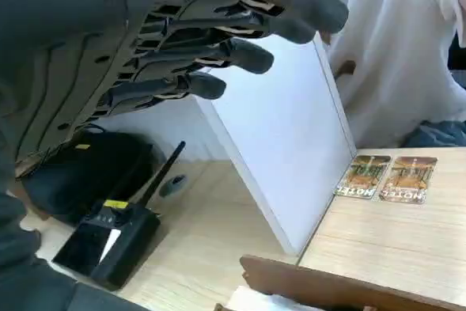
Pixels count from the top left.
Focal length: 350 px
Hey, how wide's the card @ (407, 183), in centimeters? 4.9 centimeters
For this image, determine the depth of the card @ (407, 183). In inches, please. 16.8 inches
